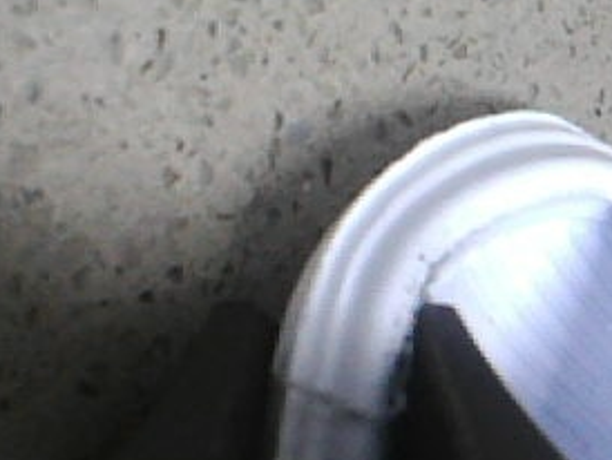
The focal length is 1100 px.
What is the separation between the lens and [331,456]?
0.103m

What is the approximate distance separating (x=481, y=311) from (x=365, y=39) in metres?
0.038

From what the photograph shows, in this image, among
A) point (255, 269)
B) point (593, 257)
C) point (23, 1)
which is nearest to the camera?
point (23, 1)

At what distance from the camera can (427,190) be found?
0.423 ft

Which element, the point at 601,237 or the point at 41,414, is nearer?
the point at 41,414

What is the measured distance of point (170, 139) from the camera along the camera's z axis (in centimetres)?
12.4

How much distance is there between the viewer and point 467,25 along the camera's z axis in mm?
154

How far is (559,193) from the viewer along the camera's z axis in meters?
0.148

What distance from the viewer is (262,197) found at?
0.435 feet

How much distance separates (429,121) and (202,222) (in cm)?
4.0

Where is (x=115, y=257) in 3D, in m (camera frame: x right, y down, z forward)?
(-0.020, 0.003, 0.120)

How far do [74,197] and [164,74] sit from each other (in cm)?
1.7

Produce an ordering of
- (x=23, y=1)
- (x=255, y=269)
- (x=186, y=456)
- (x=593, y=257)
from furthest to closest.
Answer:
(x=593, y=257) → (x=255, y=269) → (x=23, y=1) → (x=186, y=456)

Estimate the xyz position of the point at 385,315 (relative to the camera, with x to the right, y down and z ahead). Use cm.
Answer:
(0.8, 0.8, 11.0)

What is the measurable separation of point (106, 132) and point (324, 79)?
32 mm

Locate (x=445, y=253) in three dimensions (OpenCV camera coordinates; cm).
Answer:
(1.7, 0.3, 13.3)

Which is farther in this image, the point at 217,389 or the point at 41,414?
the point at 41,414

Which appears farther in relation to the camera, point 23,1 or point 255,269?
point 255,269

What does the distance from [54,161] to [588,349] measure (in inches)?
3.22

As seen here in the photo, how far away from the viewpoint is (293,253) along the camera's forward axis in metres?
0.136

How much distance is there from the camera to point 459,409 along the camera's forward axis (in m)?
0.093

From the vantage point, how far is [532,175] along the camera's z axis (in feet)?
0.472
